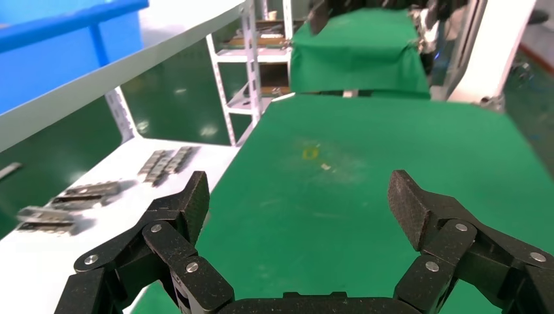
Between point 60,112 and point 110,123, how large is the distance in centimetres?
282.1

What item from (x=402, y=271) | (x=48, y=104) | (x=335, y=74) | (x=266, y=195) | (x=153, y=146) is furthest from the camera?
(x=335, y=74)

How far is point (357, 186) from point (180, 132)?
7.615 feet

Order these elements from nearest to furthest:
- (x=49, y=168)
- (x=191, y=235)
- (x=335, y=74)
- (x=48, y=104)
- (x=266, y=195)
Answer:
1. (x=191, y=235)
2. (x=48, y=104)
3. (x=266, y=195)
4. (x=335, y=74)
5. (x=49, y=168)

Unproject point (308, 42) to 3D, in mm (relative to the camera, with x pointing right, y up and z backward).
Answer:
(152, 583, -1398)

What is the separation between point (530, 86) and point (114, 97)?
12.892ft

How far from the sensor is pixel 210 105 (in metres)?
2.959

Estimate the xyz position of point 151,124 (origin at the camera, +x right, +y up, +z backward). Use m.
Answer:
(-1.222, 0.346, -2.735)

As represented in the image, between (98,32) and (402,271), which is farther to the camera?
(402,271)

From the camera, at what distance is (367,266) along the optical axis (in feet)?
1.324

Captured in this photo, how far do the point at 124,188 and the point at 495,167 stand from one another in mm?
856

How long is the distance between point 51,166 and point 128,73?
8.024ft

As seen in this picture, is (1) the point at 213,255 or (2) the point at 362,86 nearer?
(1) the point at 213,255

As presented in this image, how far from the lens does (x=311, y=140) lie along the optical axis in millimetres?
664

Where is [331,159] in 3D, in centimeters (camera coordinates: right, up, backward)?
(11.4, 0.1, -60.2)

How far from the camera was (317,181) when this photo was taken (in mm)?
553

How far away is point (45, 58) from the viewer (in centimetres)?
23.3

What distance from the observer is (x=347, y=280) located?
388 millimetres

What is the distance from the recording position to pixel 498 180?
1.727 feet

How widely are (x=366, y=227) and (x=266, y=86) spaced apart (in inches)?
64.17

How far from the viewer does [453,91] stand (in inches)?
74.61

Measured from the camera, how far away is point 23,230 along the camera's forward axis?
625mm

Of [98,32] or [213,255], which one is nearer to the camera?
[98,32]
